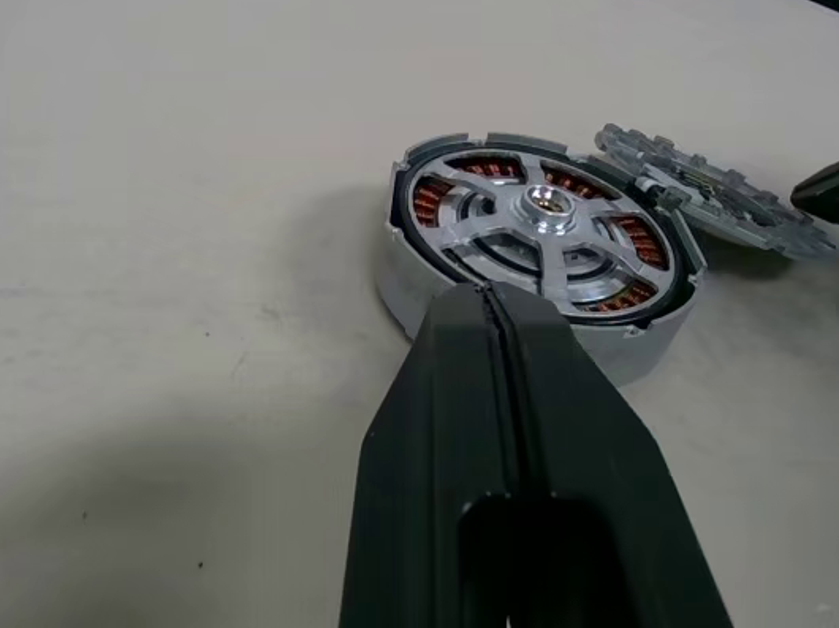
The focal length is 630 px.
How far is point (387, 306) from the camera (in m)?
0.179
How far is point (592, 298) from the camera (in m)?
0.159
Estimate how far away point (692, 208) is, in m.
0.206
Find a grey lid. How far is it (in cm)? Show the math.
Position in the image: (713, 196)
Endpoints: (597, 144), (831, 253)
Span in pixels = √((831 - 597)² + (253 - 144)²) = 258 px
True span ≈ 9.2 cm
Distance from the camera = focal length · true span / span in pixels = 630 · 9.2 / 258 = 22.5 cm
